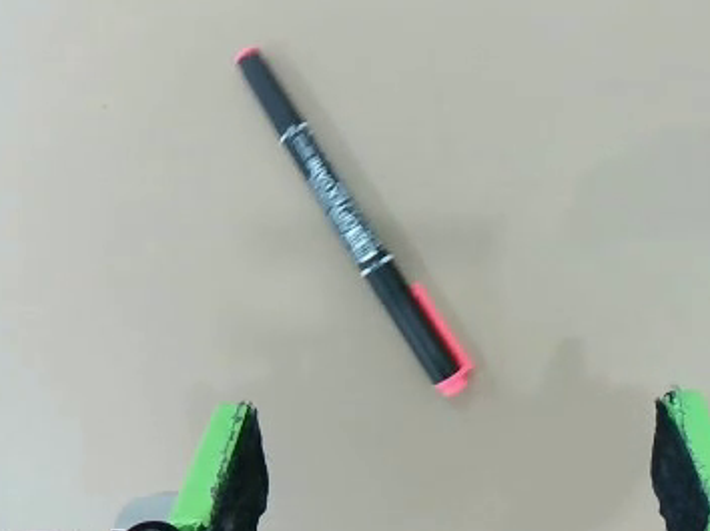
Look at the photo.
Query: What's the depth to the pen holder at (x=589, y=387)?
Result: Can't see any pen holder.
